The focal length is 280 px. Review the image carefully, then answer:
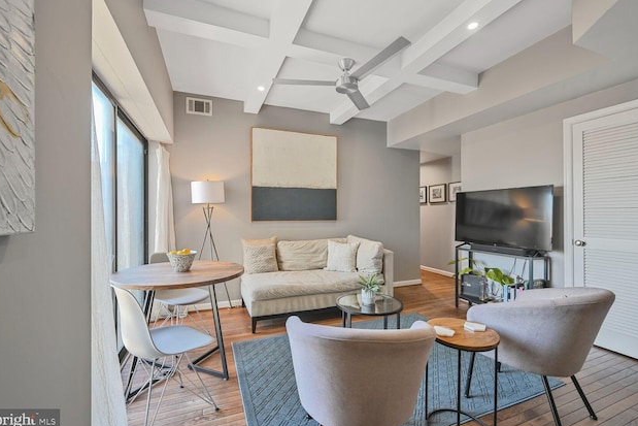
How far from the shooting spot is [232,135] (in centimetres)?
397

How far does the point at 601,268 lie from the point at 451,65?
253cm

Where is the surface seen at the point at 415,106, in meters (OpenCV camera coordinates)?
(1.47, -1.61, 4.19)

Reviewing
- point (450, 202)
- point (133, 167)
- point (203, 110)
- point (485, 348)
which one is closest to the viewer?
point (485, 348)

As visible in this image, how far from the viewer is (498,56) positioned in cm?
284

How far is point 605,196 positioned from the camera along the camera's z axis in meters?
2.70

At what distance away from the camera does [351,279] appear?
3.57 m

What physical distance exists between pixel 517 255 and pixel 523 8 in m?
2.46

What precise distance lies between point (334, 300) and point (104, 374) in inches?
103

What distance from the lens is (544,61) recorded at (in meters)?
2.60

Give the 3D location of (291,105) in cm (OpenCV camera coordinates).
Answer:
(-42, -163, 421)

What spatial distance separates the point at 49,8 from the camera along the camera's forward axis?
31.8 inches

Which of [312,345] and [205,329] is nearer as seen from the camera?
[312,345]

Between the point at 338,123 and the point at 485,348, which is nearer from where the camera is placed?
the point at 485,348

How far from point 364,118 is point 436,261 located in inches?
146

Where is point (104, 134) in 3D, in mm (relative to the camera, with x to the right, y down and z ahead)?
(-1629, -596, 2104)

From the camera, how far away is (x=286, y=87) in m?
3.56

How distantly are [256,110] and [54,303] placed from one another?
359 centimetres

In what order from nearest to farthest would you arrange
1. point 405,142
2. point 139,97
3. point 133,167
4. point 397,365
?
point 397,365 < point 139,97 < point 133,167 < point 405,142

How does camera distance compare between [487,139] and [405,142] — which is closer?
[487,139]

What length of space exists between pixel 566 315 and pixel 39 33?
260 centimetres

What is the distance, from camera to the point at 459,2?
210cm

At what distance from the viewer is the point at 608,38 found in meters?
1.89
